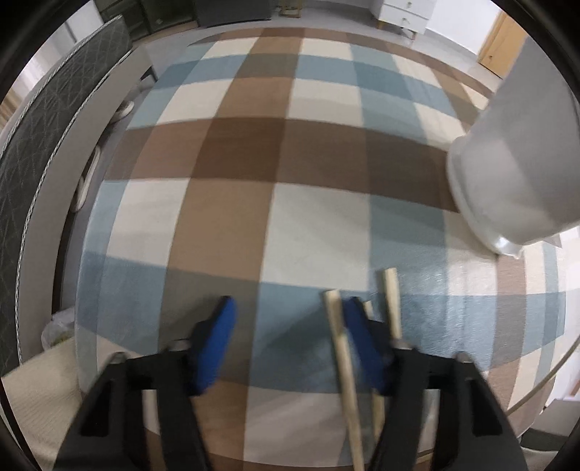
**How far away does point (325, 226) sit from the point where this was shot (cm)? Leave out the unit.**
13.2

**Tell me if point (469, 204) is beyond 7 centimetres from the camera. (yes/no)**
Yes.

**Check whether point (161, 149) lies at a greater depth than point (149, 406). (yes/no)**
Yes.

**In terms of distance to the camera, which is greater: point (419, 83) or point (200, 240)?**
point (419, 83)

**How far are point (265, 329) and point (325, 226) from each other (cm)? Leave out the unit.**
6.9

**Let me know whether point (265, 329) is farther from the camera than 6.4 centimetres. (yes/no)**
Yes.

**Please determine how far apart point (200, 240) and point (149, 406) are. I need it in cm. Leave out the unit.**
12.1

